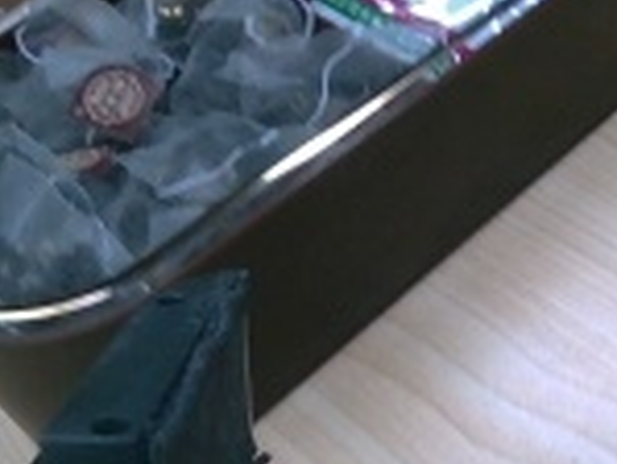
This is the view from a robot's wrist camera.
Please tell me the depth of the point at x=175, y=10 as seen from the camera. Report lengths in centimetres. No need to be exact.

26 cm.

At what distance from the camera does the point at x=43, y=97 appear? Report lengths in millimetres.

253 mm.

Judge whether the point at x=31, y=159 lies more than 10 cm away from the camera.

Yep.

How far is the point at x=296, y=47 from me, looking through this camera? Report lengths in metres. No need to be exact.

0.24 m.

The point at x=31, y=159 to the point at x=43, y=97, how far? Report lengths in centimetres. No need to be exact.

3 cm.

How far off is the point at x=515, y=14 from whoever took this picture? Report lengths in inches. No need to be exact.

9 in.

